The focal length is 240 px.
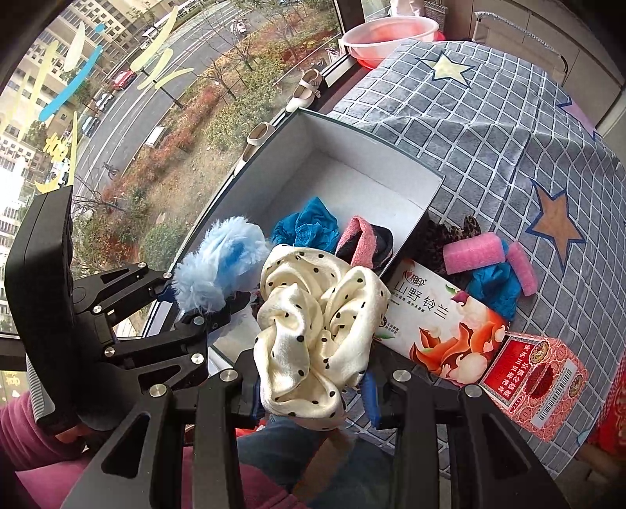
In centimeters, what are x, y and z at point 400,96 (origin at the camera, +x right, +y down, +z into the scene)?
(15.2, -30.6, 33.2)

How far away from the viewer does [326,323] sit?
0.329 feet

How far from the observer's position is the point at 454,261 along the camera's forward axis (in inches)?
8.79

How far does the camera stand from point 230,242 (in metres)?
0.136

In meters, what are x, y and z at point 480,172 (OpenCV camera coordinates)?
(0.251, -0.145, 0.284)

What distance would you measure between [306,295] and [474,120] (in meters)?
0.431

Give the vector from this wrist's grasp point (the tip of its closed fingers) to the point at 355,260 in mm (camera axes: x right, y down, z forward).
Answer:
(42, -44, 131)

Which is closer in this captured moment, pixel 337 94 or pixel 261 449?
pixel 261 449

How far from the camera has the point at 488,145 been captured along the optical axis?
0.280 meters

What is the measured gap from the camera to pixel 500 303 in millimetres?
236

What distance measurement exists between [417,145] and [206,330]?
0.369 metres

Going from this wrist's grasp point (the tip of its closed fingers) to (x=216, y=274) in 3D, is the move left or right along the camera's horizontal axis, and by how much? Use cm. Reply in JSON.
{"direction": "left", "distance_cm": 5.6}

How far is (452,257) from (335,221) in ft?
0.501

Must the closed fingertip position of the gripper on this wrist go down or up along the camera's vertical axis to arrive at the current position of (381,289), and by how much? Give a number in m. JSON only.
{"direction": "up", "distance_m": 0.027}

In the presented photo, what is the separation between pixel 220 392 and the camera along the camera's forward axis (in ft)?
0.215

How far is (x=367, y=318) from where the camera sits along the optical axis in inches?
3.56

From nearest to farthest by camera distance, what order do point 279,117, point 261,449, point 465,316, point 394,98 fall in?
point 465,316, point 261,449, point 394,98, point 279,117

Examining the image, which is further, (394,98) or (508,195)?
(394,98)

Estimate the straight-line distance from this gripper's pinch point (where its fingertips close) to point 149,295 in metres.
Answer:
0.127

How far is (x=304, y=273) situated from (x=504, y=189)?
1.158 ft

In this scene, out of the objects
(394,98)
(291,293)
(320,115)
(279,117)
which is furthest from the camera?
(279,117)

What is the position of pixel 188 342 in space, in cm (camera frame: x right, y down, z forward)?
(-7.3, 4.3, 12.1)

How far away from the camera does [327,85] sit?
0.799 metres

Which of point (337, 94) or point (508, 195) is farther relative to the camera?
point (337, 94)

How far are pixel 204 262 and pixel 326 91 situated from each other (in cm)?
100.7

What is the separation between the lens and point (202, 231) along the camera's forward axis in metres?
0.269

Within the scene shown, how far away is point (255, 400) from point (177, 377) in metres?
0.057
